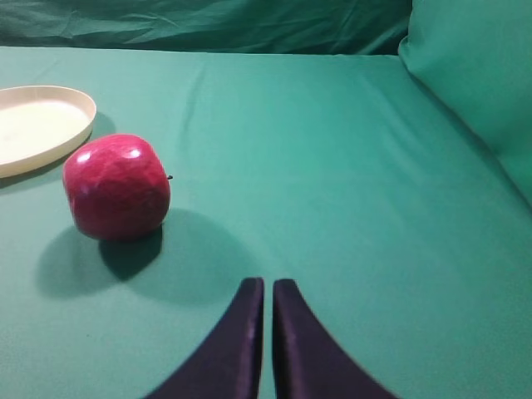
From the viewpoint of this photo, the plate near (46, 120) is 0.478 meters away.
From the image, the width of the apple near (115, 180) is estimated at 0.069 meters.
